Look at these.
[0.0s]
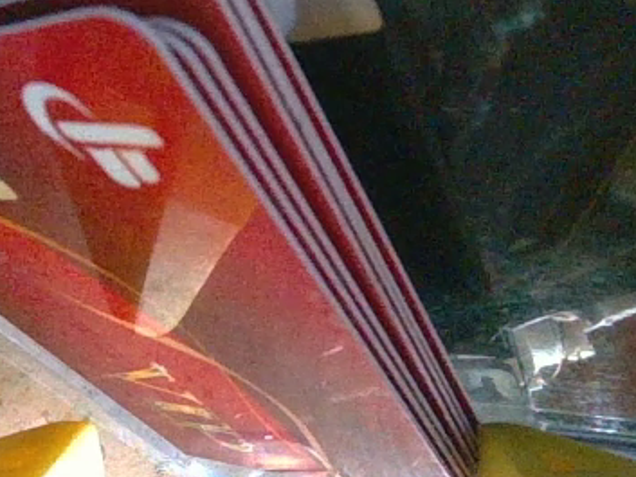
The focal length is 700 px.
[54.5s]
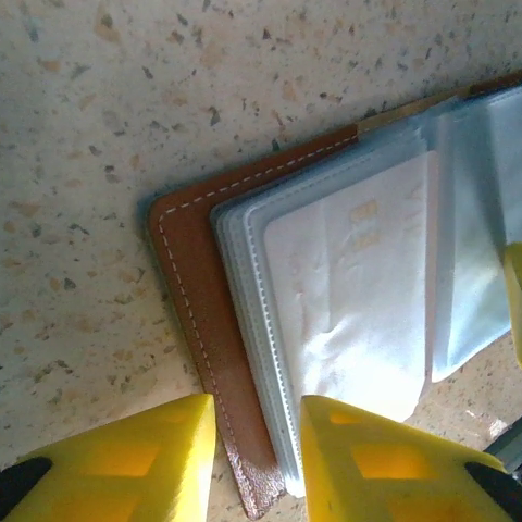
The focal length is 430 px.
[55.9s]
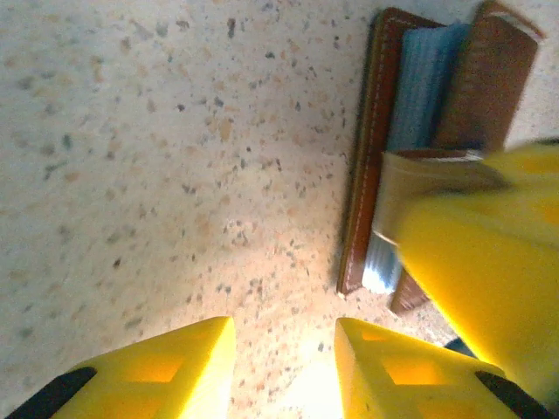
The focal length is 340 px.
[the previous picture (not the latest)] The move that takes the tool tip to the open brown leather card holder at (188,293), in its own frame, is 1 inch left, 1 inch up and 0 inches forward.
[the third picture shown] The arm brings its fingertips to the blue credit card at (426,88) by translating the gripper 2 inches right, 2 inches up and 2 inches forward.
